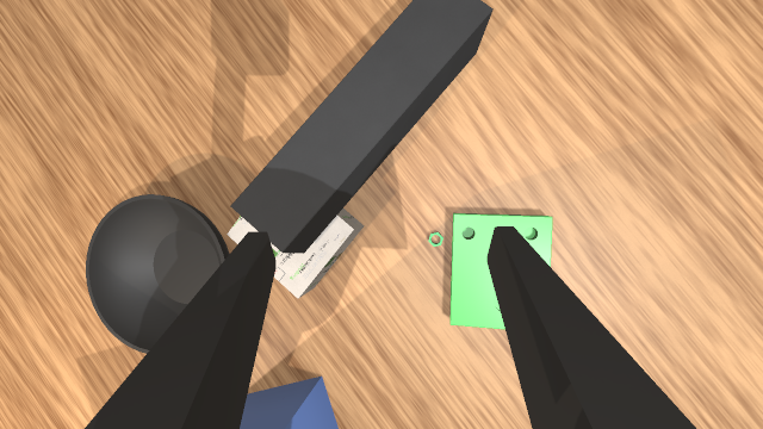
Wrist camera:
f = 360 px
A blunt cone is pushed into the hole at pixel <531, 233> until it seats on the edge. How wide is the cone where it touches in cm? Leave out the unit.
0.9
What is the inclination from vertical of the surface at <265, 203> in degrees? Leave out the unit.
78
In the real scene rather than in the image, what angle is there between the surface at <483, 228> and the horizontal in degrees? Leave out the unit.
0
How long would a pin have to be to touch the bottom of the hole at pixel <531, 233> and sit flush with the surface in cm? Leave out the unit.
0.7
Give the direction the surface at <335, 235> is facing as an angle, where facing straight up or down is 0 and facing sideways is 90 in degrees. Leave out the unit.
0
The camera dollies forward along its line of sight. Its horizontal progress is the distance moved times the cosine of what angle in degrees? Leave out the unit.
79
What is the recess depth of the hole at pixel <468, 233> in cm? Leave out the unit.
1.5
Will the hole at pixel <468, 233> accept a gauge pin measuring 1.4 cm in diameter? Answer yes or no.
No.
